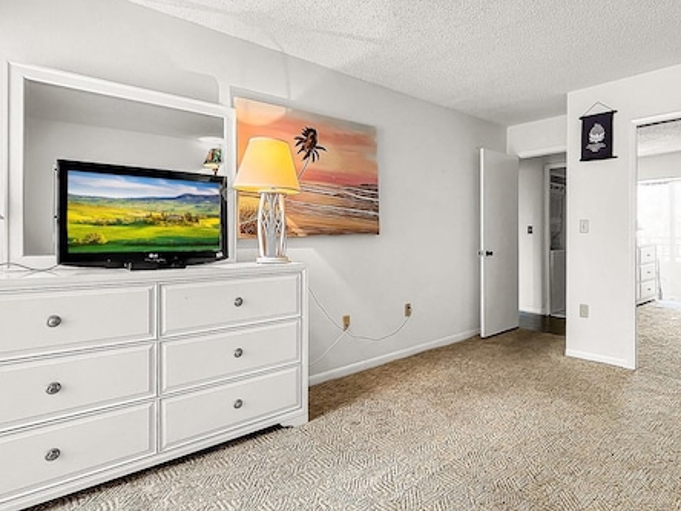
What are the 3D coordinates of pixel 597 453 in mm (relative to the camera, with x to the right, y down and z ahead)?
(1316, 1007, 2269)

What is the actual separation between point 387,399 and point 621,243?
7.64 ft

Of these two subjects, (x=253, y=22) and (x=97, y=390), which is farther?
(x=253, y=22)

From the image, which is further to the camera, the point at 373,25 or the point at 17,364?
the point at 373,25

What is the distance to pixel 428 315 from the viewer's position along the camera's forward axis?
4.45 metres

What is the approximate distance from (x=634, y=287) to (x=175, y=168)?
11.5 feet

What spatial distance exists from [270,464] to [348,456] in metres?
0.39

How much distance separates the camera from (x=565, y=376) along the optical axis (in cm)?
347

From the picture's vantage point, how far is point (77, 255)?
8.06ft

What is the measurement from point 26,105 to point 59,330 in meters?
1.13

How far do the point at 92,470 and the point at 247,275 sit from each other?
1.09 metres

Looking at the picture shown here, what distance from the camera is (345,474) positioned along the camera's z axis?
224 cm

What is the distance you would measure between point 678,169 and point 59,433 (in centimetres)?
419

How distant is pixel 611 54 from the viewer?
3.09 metres

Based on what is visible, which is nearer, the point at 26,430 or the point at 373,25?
the point at 26,430

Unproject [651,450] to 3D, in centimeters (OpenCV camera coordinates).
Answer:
(161, 101, 227)

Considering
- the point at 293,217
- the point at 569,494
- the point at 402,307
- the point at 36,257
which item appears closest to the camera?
the point at 569,494

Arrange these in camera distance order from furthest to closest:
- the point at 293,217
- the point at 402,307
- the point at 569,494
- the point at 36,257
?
the point at 402,307 > the point at 293,217 > the point at 36,257 > the point at 569,494

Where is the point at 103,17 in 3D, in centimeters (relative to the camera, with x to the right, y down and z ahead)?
(-126, -128, 260)

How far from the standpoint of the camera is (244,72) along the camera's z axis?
3136 millimetres

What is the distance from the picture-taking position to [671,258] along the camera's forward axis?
334 cm

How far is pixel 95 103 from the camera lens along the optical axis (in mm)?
2575

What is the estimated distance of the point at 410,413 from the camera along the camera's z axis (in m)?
2.93
